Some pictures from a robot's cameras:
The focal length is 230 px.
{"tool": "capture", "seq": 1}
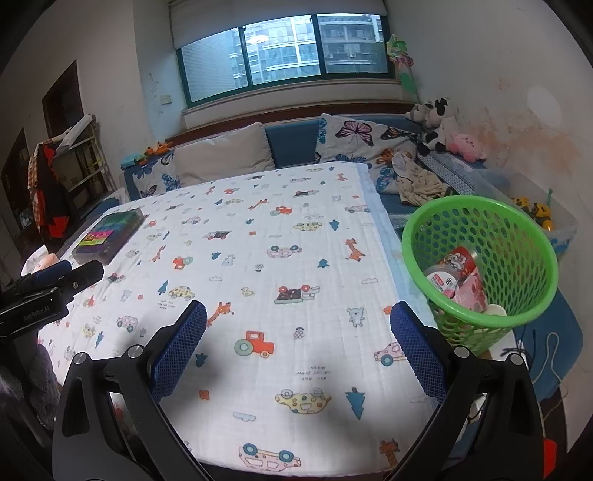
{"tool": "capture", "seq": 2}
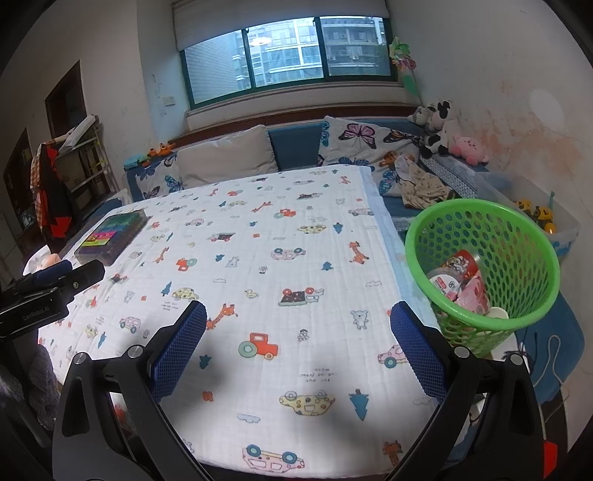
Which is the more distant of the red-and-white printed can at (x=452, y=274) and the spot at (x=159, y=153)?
The spot at (x=159, y=153)
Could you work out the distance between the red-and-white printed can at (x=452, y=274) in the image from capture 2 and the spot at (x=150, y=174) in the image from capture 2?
About 169.8 cm
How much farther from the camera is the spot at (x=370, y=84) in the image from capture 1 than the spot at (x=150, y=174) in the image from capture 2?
31.2 cm
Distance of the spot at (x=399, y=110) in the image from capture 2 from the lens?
About 138.2 cm
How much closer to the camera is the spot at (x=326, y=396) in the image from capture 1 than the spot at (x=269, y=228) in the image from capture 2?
25.2 cm
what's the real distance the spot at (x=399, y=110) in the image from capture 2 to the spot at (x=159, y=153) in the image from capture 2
About 178.9 cm
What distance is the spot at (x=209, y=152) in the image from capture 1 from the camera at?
About 119.9 cm
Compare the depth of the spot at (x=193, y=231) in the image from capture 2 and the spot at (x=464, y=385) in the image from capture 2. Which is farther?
The spot at (x=193, y=231) in the image from capture 2
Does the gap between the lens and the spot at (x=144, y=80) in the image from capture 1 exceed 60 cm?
Yep
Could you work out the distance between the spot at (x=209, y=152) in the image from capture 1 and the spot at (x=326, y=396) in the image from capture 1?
About 133.5 cm
